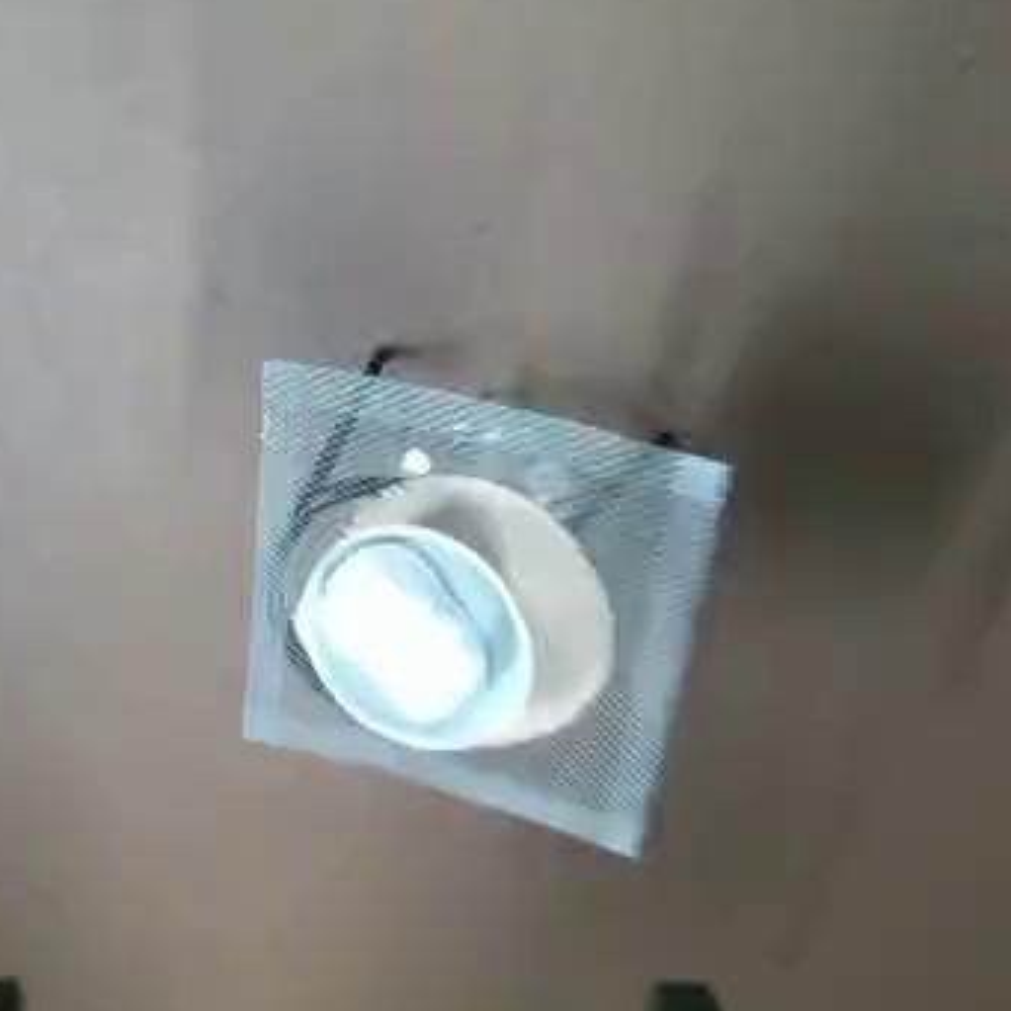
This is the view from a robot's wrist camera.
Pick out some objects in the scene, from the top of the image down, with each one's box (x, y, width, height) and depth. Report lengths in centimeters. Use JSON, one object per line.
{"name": "gray mesh tray", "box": [243, 362, 486, 495], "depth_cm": 32.1}
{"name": "white cup", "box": [294, 474, 320, 276], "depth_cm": 31.8}

